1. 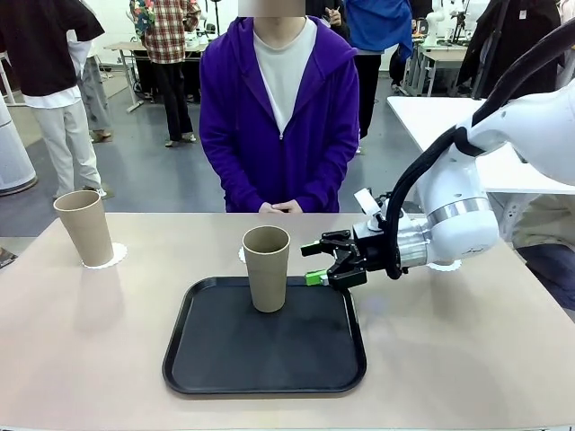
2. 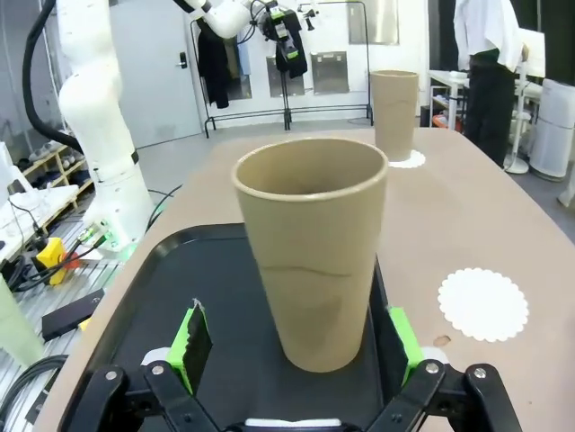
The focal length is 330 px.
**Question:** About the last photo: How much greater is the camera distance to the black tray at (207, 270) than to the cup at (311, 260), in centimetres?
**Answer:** 18.8

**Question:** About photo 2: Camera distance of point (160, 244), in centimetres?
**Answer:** 38.6

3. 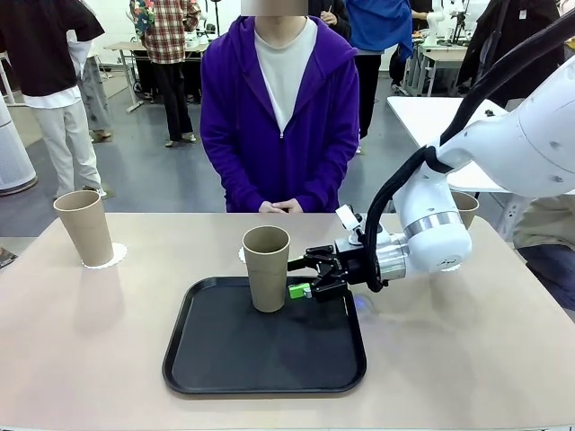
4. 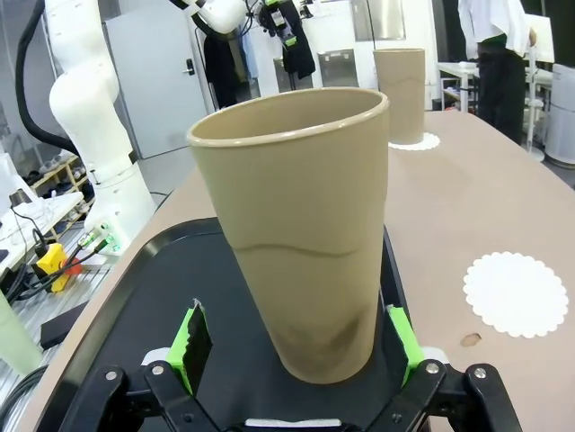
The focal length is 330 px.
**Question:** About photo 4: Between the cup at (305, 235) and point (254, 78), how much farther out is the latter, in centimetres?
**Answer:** 328.3

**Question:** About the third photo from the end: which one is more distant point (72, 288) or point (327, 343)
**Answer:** point (72, 288)

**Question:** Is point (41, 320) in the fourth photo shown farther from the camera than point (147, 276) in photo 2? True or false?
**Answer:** True

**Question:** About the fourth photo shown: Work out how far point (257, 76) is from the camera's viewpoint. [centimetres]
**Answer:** 341.5

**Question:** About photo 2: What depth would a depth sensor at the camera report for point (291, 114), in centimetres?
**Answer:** 375.7

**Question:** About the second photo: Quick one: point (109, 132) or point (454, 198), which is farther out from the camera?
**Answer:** point (109, 132)

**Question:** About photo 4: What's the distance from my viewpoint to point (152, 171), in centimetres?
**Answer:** 339.6

